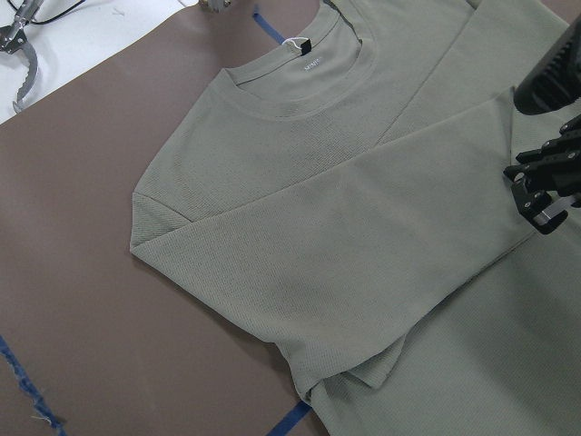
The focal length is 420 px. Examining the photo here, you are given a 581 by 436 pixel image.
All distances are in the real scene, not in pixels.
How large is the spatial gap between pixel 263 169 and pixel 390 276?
6.27 inches

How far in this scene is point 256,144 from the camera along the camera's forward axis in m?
0.429

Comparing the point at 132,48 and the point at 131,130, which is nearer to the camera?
the point at 131,130

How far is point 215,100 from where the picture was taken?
449 millimetres

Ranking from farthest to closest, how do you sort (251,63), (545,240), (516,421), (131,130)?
(251,63)
(131,130)
(545,240)
(516,421)

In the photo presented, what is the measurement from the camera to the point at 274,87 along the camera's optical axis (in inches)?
18.02

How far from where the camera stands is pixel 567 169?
0.315m

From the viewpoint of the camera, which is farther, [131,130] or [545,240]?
[131,130]

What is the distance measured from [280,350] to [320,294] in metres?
0.058

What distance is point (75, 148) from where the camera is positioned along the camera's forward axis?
0.422 meters

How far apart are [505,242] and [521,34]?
0.271 metres

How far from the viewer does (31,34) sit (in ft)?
2.009

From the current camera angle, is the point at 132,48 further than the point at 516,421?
Yes

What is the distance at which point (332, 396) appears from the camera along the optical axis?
0.341 meters

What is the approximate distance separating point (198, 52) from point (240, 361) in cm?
33.6

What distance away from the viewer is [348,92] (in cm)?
45.7

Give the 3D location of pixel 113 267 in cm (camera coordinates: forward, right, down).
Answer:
(37.7, -15.9, 4.2)

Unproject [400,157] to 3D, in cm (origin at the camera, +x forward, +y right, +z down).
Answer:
(42.4, 11.0, -6.3)

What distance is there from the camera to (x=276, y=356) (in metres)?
0.352

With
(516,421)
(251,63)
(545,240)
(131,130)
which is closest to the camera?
(516,421)

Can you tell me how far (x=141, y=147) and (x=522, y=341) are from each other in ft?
1.295

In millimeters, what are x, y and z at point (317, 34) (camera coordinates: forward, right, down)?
(488, 30, -215)

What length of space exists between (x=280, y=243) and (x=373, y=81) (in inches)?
8.47
